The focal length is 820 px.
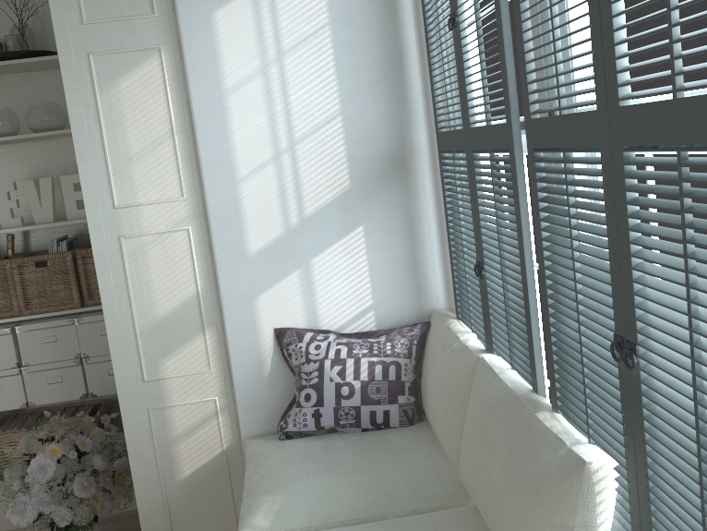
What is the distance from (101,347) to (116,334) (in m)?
1.00

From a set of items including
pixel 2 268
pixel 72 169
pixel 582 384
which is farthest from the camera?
pixel 72 169

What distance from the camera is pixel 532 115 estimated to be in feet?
5.39

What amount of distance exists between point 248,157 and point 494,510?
1.49 metres

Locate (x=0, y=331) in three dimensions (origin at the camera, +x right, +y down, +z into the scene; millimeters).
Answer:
(-1592, 300, 3713)

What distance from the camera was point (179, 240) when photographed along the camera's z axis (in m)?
2.81

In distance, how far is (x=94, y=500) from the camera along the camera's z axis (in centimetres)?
323

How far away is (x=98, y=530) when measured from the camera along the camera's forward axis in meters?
3.48

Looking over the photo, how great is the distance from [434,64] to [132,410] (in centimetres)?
156

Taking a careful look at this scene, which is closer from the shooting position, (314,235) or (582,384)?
(582,384)

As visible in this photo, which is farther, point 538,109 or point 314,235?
point 314,235

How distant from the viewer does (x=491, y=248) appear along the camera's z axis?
84.8 inches

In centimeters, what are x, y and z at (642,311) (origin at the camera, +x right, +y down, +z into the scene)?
(45, 7, 126)

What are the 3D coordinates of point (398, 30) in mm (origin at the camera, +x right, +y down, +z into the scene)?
(150, -787, 2744)

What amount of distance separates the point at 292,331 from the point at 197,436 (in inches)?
20.3

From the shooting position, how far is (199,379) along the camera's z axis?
288cm

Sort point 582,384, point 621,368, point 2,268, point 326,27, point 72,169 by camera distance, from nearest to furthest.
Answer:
point 621,368 → point 582,384 → point 326,27 → point 2,268 → point 72,169

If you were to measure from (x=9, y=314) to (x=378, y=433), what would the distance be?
206cm

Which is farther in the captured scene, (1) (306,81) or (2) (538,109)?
(1) (306,81)

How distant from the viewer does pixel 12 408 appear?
12.3 ft

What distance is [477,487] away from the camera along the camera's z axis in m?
1.91

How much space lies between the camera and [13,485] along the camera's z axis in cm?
330

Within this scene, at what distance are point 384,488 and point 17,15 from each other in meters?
2.90
